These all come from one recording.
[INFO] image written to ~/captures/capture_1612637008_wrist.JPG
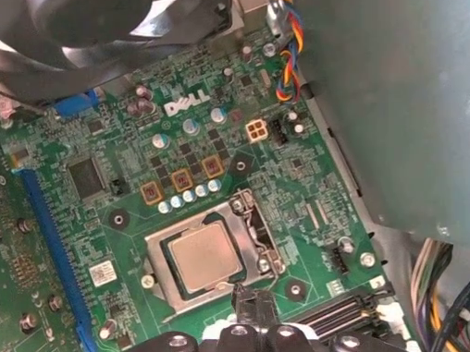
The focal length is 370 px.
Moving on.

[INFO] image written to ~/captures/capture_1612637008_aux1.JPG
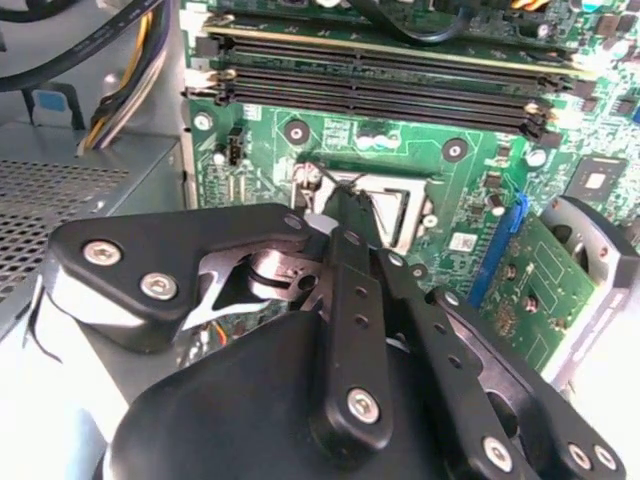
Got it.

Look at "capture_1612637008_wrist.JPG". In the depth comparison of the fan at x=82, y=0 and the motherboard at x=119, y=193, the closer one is the fan.
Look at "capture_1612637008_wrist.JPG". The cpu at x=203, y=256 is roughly 3.2 cm across.
